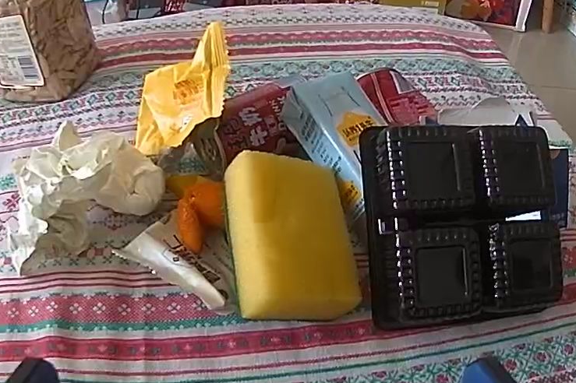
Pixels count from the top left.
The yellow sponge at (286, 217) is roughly 6 centimetres across.
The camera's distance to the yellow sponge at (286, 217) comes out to 25 centimetres.
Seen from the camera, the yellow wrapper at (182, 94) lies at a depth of 30 centimetres.
